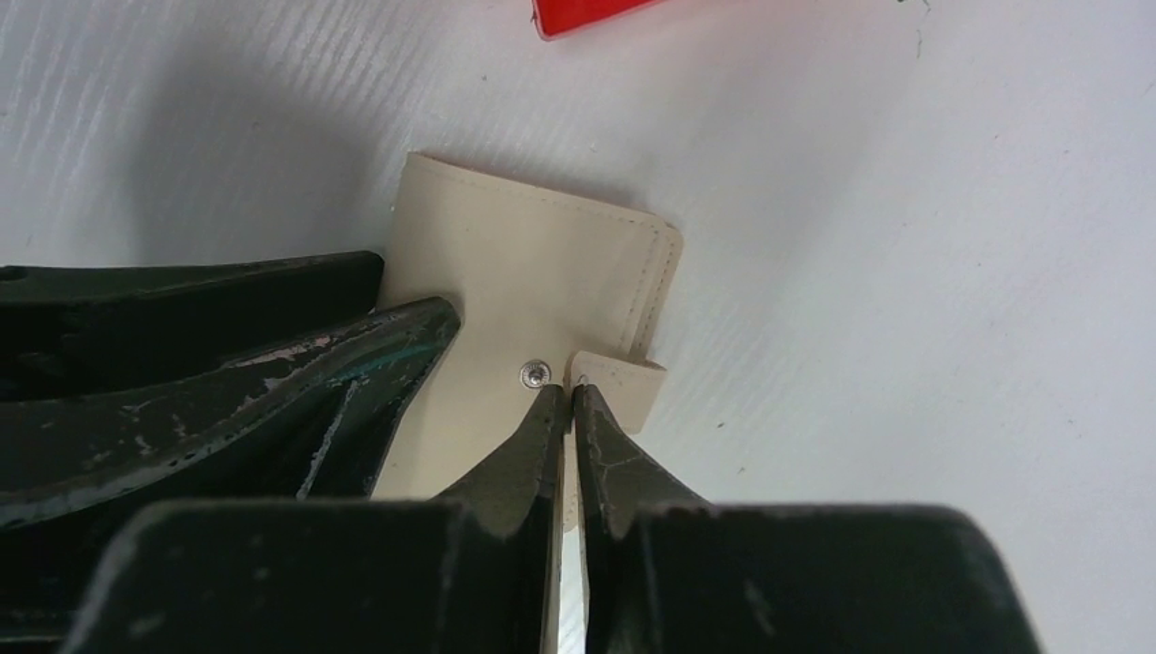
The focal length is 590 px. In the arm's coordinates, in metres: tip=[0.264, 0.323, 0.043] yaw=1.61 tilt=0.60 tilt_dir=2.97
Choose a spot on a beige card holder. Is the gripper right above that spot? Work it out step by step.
Beige card holder: pixel (551, 265)
Spot straight below the gripper: (558, 363)
Error right in the image: about -0.002 m
Error up in the image: about 0.029 m
Image right, in the arm's axes = (cos(yaw), sin(yaw)) = (cos(1.61), sin(1.61)) = (-0.039, 0.999)
Image up, in the arm's axes = (-sin(yaw), cos(yaw)) = (-0.999, -0.039)
Move = error right * image right + error up * image up = -0.002 * (-0.039, 0.999) + 0.029 * (-0.999, -0.039) = (-0.029, -0.003) m
Goal = tip + move = (0.264, 0.323) + (-0.029, -0.003) = (0.235, 0.320) m
Distance to move = sqrt((-0.029)^2 + (-0.003)^2) = 0.029 m
Lined up (within 0.02 m)? 0.029 >= 0.02, so no
